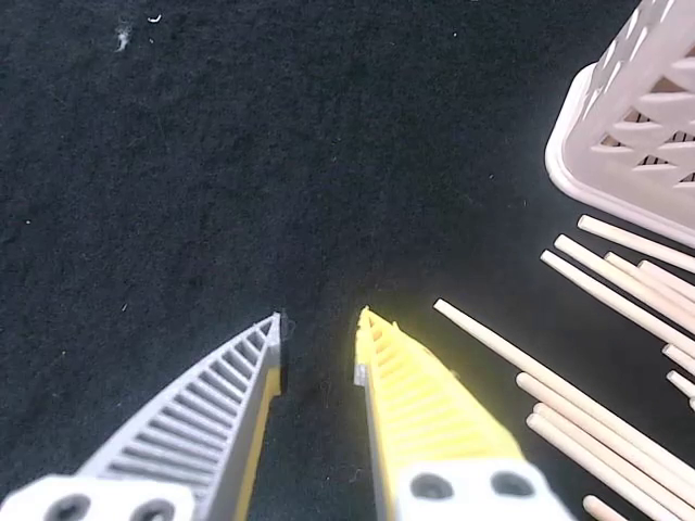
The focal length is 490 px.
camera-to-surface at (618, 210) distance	19.6 cm
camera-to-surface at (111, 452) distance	7.8 cm
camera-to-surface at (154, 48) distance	22.9 cm
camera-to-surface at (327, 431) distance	17.8 cm
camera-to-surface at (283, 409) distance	18.1 cm
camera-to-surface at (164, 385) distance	18.1 cm
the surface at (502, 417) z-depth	17.9 cm
